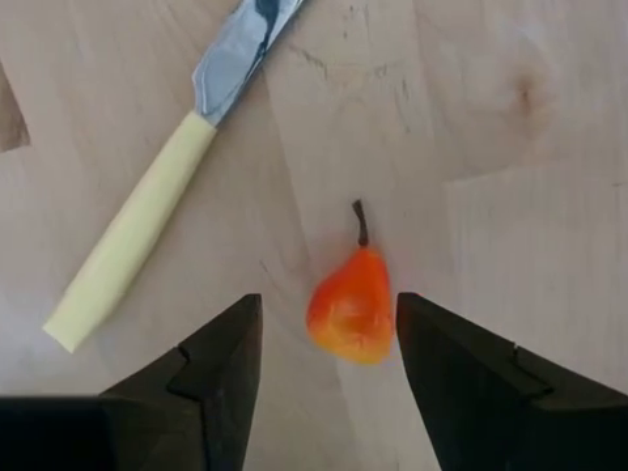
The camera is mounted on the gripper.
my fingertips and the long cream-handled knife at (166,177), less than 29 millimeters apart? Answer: Nope.
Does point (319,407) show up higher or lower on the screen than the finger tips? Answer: Lower.
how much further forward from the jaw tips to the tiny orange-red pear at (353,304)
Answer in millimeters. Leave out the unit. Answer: 18
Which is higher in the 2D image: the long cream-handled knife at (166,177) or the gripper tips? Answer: The long cream-handled knife at (166,177).
